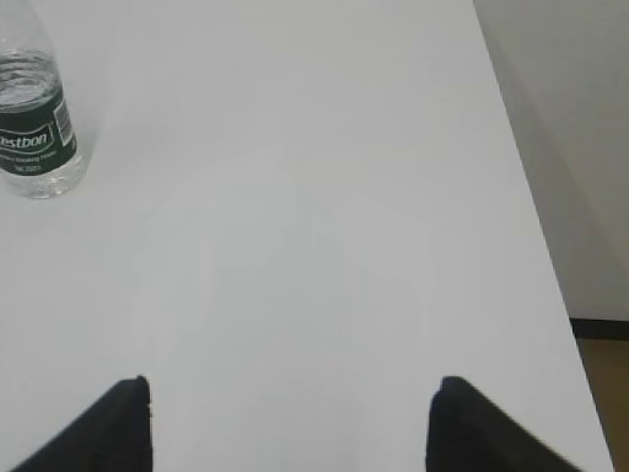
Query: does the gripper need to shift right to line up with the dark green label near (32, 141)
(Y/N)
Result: N
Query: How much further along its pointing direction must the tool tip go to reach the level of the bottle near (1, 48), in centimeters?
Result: Approx. 29.6 centimeters
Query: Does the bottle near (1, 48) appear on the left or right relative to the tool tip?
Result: Left
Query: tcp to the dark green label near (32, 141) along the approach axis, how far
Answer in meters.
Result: Approx. 0.304 meters
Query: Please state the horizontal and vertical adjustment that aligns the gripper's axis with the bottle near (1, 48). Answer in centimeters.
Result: Left 16.7 centimeters; up 4.5 centimeters
